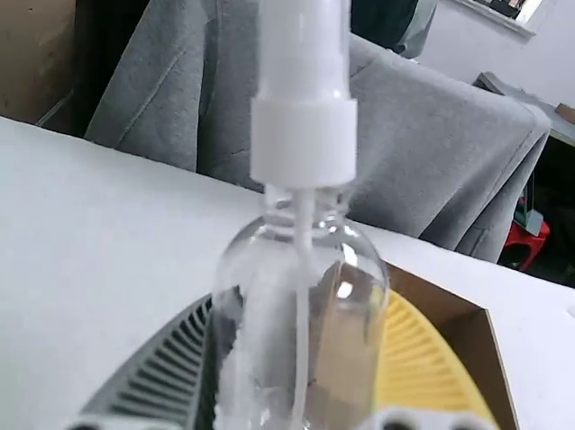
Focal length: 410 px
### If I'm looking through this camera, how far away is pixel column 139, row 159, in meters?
0.440 m.

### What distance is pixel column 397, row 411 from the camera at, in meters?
0.075 m.

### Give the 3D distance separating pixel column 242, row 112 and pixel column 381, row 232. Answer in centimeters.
21.8 cm.

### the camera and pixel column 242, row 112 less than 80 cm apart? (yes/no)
Yes.

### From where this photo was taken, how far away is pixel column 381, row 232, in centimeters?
49.6 cm.

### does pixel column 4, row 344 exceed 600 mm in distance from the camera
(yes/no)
No.

